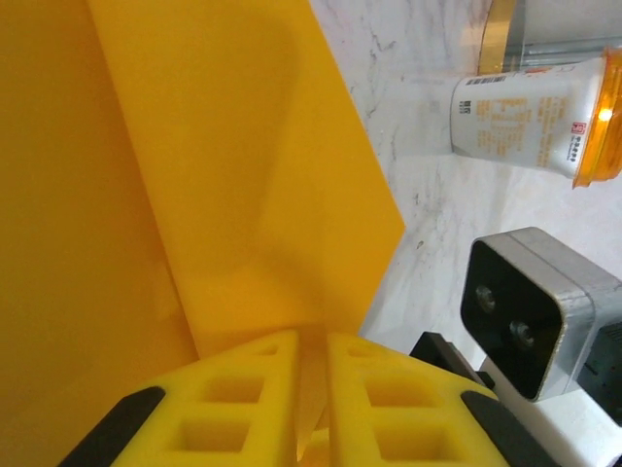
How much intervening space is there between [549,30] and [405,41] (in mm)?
582

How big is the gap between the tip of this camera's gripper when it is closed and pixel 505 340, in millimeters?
70

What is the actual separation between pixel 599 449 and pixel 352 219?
0.482ft

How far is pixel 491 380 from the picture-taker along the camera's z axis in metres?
0.158

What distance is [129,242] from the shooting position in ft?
0.251

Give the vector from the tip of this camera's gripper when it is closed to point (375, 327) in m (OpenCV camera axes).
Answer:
(0.039, 0.028, 0.135)

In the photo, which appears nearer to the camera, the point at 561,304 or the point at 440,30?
the point at 561,304

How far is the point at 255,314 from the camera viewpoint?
0.088 meters

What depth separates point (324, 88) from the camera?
87mm

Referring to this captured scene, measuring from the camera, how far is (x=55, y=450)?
7.7 centimetres

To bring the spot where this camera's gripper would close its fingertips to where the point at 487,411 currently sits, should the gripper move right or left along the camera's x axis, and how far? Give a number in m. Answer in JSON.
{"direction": "right", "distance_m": 0.027}

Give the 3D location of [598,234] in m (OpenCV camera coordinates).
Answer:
(0.463, 0.005, 0.605)

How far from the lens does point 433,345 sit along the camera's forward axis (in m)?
0.160

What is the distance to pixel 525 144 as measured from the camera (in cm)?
27.4

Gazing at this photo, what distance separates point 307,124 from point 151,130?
3.3cm

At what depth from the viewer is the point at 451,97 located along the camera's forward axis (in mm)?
290

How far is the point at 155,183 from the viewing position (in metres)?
0.076

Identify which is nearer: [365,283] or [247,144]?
[247,144]

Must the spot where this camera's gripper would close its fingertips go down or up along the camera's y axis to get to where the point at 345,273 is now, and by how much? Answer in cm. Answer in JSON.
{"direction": "up", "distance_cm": 1.9}

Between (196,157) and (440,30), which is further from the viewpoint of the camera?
(440,30)

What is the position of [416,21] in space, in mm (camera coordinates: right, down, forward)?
(57, -112, 202)

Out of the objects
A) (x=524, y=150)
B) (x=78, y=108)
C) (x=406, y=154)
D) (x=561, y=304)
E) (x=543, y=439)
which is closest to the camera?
(x=78, y=108)

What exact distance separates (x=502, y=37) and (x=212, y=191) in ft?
1.214

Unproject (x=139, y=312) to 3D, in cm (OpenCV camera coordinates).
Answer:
(-3.7, 1.7, 8.1)

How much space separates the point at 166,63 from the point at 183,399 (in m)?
0.059

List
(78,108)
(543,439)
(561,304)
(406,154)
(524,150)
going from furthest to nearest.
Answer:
(524,150)
(406,154)
(543,439)
(561,304)
(78,108)
